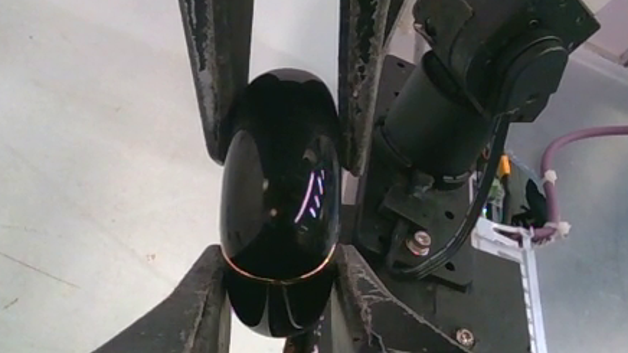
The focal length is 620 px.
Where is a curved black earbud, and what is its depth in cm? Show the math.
Position in the image: (281, 160)
Opposite edges: (280, 69), (280, 336)
Size in the image = 336 − 69 = 267 px
Actual size ≈ 5.6 cm
Distance from the camera = focal length × actual size / size in the image = 620 × 5.6 / 267 = 13.0 cm
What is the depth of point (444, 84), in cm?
34.6
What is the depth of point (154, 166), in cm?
32.7
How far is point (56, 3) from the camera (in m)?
0.388
